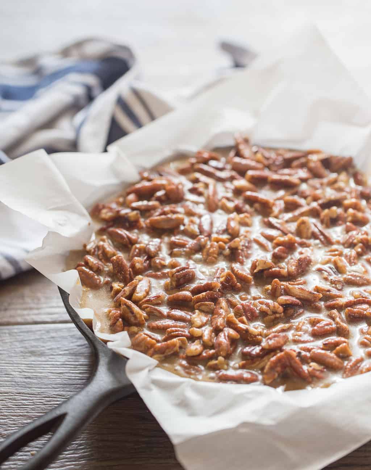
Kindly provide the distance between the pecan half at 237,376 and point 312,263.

roughly 14.8 centimeters

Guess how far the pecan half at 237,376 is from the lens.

roughly 58.5 centimeters

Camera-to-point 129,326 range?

roughly 63.1 centimeters

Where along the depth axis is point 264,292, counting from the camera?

roughly 65.9 centimeters

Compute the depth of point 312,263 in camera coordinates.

roughly 68.7 centimeters

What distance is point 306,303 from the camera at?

roughly 64.7 centimeters

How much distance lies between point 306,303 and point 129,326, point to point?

roughly 14.6 centimeters

